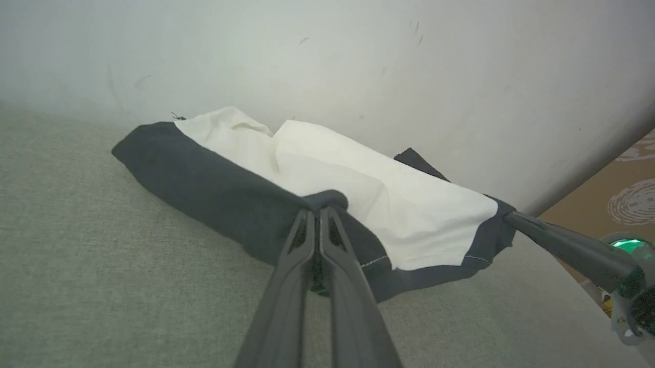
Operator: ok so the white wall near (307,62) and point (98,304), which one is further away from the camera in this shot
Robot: Checking the white wall near (307,62) against point (98,304), the farther from the camera turns out to be the white wall near (307,62).
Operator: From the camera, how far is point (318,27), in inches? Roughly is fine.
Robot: Point (318,27) lies at roughly 14 inches from the camera.
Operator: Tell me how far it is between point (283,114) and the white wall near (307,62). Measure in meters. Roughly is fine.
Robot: The real-world distance between point (283,114) and the white wall near (307,62) is approximately 0.10 meters.
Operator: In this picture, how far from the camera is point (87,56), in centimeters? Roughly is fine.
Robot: Seen from the camera, point (87,56) lies at a depth of 31 centimeters.
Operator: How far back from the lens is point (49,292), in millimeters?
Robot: Point (49,292) has a depth from the camera of 129 millimeters.
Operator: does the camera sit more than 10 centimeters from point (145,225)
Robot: yes
